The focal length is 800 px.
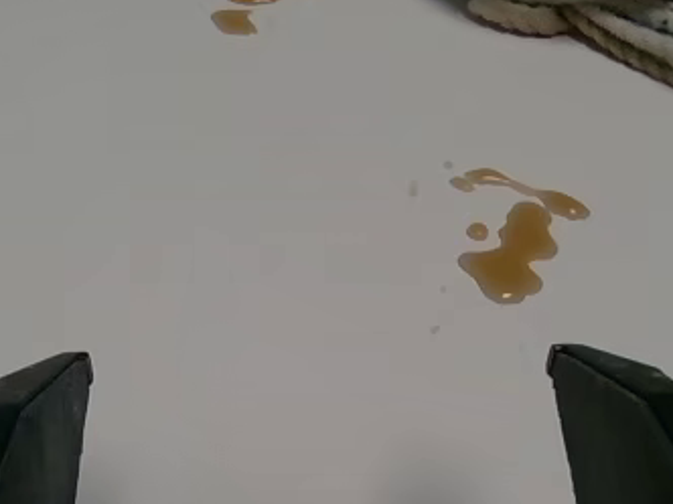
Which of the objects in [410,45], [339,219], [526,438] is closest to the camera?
[526,438]

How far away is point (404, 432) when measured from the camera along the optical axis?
0.18 metres

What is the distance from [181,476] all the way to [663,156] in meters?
0.18

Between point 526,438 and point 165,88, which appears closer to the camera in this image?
point 526,438

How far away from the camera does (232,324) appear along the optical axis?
196 millimetres

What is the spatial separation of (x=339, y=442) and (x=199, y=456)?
0.03 meters

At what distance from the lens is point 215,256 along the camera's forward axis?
0.21 m

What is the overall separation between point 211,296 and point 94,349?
0.03 m

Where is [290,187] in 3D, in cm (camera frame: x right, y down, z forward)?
(-1.3, -1.8, 23.4)

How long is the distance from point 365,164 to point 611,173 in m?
0.07

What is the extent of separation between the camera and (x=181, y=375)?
0.18m

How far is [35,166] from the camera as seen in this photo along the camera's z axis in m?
0.23

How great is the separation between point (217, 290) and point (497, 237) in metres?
0.08

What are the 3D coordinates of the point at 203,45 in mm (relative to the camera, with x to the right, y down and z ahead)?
(-47, -71, 285)

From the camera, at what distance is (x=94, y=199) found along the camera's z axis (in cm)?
22.5

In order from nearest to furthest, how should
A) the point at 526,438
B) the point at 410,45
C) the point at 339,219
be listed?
the point at 526,438 → the point at 339,219 → the point at 410,45

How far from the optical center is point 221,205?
227 millimetres

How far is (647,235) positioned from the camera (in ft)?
0.76

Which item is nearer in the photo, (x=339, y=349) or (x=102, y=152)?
(x=339, y=349)

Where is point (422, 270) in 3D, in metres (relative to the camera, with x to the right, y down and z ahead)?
(0.022, 0.005, 0.214)

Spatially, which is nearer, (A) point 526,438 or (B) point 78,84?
(A) point 526,438

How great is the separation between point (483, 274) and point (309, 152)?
0.219 feet

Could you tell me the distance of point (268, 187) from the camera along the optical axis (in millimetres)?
234
